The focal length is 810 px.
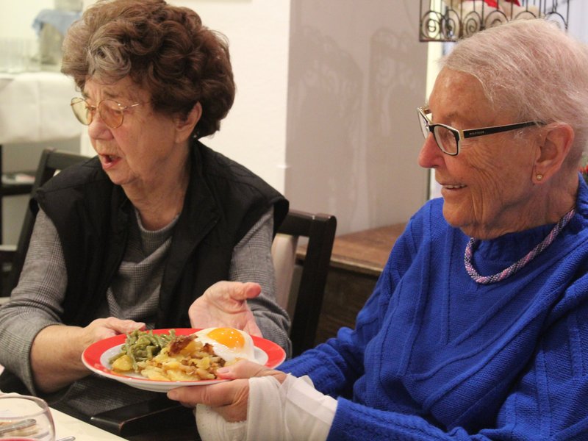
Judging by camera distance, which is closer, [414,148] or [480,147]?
[480,147]

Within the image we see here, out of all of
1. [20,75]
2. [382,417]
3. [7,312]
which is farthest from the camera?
[20,75]

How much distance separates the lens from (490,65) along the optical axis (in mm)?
1308

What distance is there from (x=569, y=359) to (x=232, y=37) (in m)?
1.90

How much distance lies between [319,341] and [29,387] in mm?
1209

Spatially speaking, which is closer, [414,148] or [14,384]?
[14,384]

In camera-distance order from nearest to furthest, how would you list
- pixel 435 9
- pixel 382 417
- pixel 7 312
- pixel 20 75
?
pixel 382 417 → pixel 7 312 → pixel 435 9 → pixel 20 75

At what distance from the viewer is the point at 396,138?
10.7 feet

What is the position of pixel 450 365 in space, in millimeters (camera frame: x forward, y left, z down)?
(1375, -268, 248)

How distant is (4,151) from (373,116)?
2.37 m

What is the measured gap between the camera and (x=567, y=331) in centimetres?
125

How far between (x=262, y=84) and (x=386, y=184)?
2.57ft

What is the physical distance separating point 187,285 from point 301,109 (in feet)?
3.68

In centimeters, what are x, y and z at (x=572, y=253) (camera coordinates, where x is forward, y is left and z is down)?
(129, -45, 5)

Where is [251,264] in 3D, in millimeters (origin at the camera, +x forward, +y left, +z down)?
(1826, 96, 99)

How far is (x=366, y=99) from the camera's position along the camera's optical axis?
3057mm

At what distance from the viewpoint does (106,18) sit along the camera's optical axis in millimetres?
1785

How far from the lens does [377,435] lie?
4.12 feet

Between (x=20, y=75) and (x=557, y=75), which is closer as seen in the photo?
(x=557, y=75)

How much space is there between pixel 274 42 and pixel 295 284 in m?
0.97

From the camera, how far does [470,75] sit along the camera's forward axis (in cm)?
133

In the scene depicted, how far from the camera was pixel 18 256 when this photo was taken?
2197 mm

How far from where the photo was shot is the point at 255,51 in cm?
274
